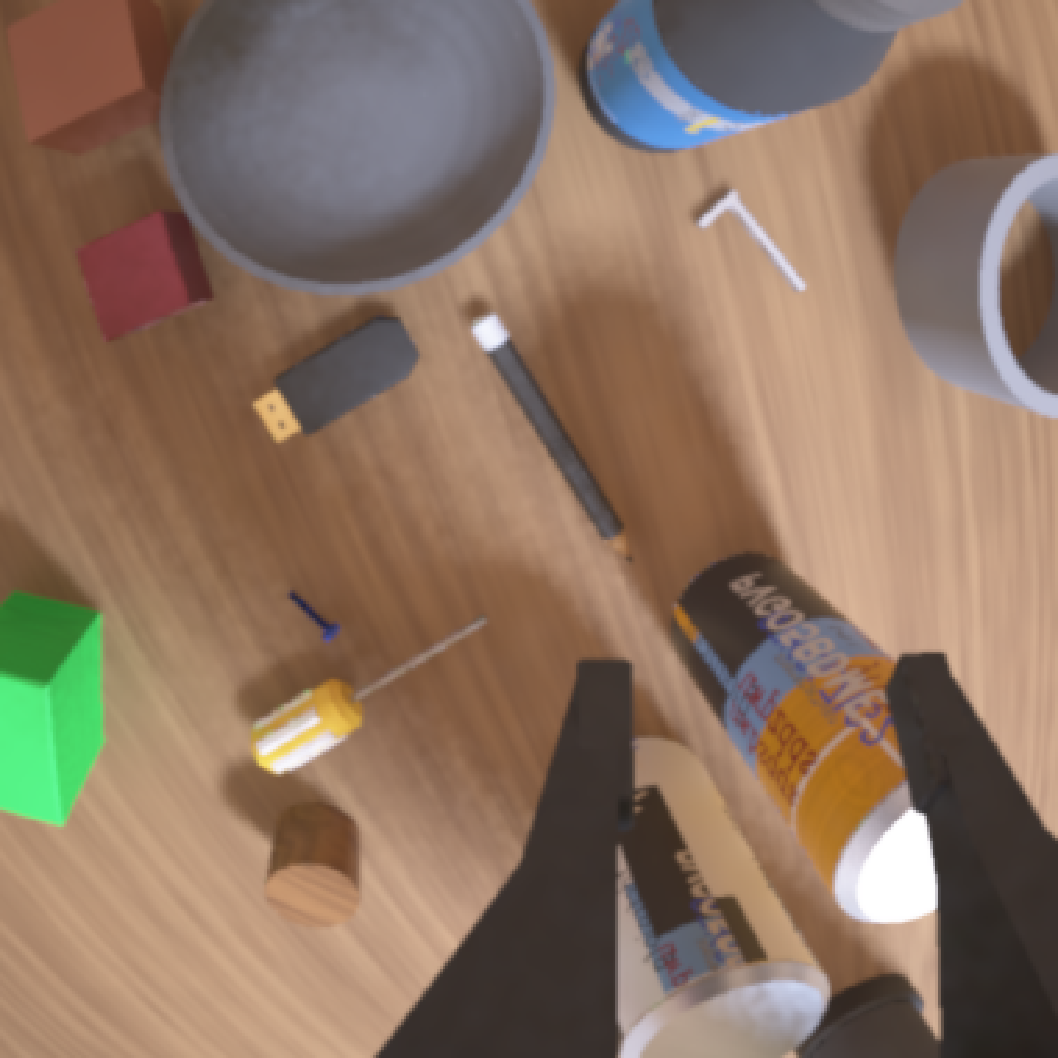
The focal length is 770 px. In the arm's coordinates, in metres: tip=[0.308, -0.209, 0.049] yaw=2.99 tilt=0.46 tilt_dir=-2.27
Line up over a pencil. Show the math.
Pencil: at (549, 430)
Going straight down, the gripper lands at: (567, 434)
Error right in the picture ≈ -0.005 m
Error up in the picture ≈ 0.002 m
Picture right, in the arm's axes = (cos(yaw), sin(yaw)) = (cos(2.99), sin(2.99)) = (-0.989, 0.151)
Picture up, in the arm's axes = (-sin(yaw), cos(yaw)) = (-0.151, -0.989)
Move = error right × picture right + error up × picture up = -0.005 × (-0.989, 0.151) + 0.002 × (-0.151, -0.989) = (0.005, -0.003) m
Goal = tip + move = (0.308, -0.209) + (0.005, -0.003) = (0.313, -0.212) m
Distance to move = √(0.005² + (-0.003)²) = 0.006 m
Lined up to begin with (within 0.02 m)? 0.006 < 0.02, so yes
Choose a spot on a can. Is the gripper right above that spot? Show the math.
Can: at (808, 725)
Going straight down, the gripper lands at: (567, 434)
Error right in the picture ≈ 0.043 m
Error up in the picture ≈ -0.055 m
Picture right, in the arm's axes = (cos(yaw), sin(yaw)) = (cos(2.99), sin(2.99)) = (-0.989, 0.151)
Picture up, in the arm's axes = (-sin(yaw), cos(yaw)) = (-0.151, -0.989)
Move = error right × picture right + error up × picture up = 0.043 × (-0.989, 0.151) + (-0.055) × (-0.151, -0.989) = (-0.034, 0.061) m
Goal = tip + move = (0.308, -0.209) + (-0.034, 0.061) = (0.274, -0.148) m
Distance to move = √((-0.034)² + 0.061²) = 0.070 m
Lined up (within 0.02 m)? 0.070 ≥ 0.02, so no
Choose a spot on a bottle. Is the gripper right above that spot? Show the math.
Bottle: at (778, 4)
Going straight down, the gripper lands at: (567, 434)
Error right in the picture ≈ 0.018 m
Error up in the picture ≈ 0.102 m
Picture right, in the arm's axes = (cos(yaw), sin(yaw)) = (cos(2.99), sin(2.99)) = (-0.989, 0.151)
Picture up, in the arm's axes = (-sin(yaw), cos(yaw)) = (-0.151, -0.989)
Move = error right × picture right + error up × picture up = 0.018 × (-0.989, 0.151) + 0.102 × (-0.151, -0.989) = (-0.033, -0.098) m
Goal = tip + move = (0.308, -0.209) + (-0.033, -0.098) = (0.275, -0.307) m
Distance to move = √((-0.033)² + (-0.098)²) = 0.103 m
Lined up (within 0.02 m)? 0.103 ≥ 0.02, so no
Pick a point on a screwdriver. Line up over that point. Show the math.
Screwdriver: at (327, 714)
Going straight down, the gripper lands at: (567, 434)
Error right in the picture ≈ -0.085 m
Error up in the picture ≈ -0.083 m
Picture right, in the arm's axes = (cos(yaw), sin(yaw)) = (cos(2.99), sin(2.99)) = (-0.989, 0.151)
Picture up, in the arm's axes = (-sin(yaw), cos(yaw)) = (-0.151, -0.989)
Move = error right × picture right + error up × picture up = -0.085 × (-0.989, 0.151) + (-0.083) × (-0.151, -0.989) = (0.097, 0.069) m
Goal = tip + move = (0.308, -0.209) + (0.097, 0.069) = (0.405, -0.140) m
Distance to move = √(0.097² + 0.069²) = 0.119 m
Lined up to begin with (within 0.02 m)? 0.119 ≥ 0.02, so no
